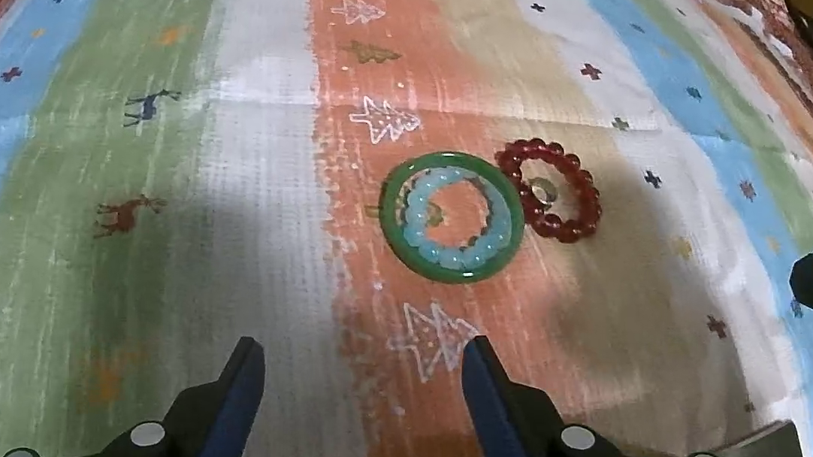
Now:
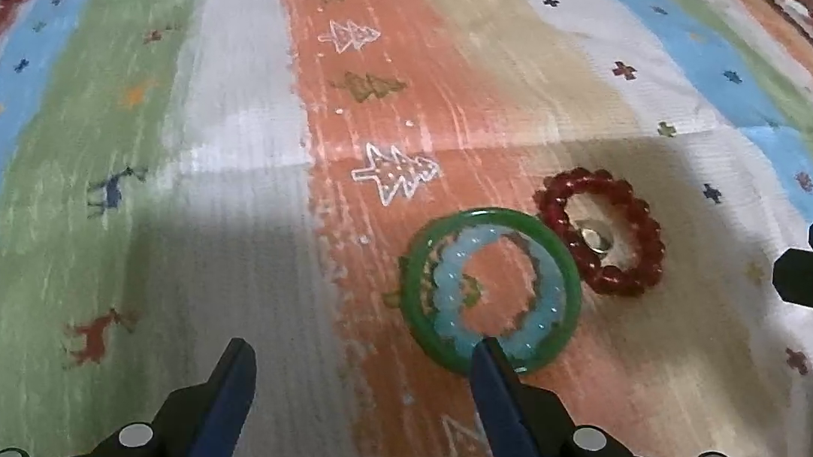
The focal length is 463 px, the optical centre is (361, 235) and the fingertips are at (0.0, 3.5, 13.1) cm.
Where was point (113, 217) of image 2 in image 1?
[147, 126]
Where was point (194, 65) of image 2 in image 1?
[225, 17]
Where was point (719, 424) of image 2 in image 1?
[638, 358]
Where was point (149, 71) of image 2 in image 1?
[183, 18]
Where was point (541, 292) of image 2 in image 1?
[491, 224]
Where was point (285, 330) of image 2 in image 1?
[286, 223]
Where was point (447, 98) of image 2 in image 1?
[434, 71]
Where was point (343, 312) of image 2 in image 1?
[332, 215]
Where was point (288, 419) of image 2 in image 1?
[281, 287]
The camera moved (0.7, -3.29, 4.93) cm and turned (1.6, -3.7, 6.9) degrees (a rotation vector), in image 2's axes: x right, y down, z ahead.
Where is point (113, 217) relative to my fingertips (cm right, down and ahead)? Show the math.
In image 1: (147, 126)
Lens distortion: large, but it mostly cancels out here
Corrected for the turn = (147, 126) rotated by (-1.6, 3.7, -6.9) degrees = (173, 166)
Disparity in x = 173 - 113 = 60 px
Pixels from centre = 173 - 361 = -188 px
Depth = (focal length * move right - pixels from centre * move ahead) / disparity = (463 * 0.7 - (-188) * 4.93) / 60 = (324.1 - (-926.84)) / 60 = 1250.94 / 60 = 20.8 cm
Right of the camera: about -12.4 cm
Down from the camera: about -0.9 cm
From the fingertips = (right, down, depth) - fingertips = (-12.4, -0.9, 20.8) - (0.0, 3.5, 13.1) = (-12.4, -4.4, 7.7) cm
Would the fingertips close on that exact spot? no
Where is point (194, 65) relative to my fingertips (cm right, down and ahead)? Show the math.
In image 1: (225, 17)
Lens distortion: too large to triangulate
Depth by eye: about 27.4 cm
Right of the camera: about -10.9 cm
Down from the camera: about -11.1 cm
From the fingertips = (right, down, depth) - fingertips = (-10.9, -11.1, 27.4) - (0.0, 3.5, 13.1) = (-10.9, -14.6, 14.3) cm
Would the fingertips close on that exact spot? no
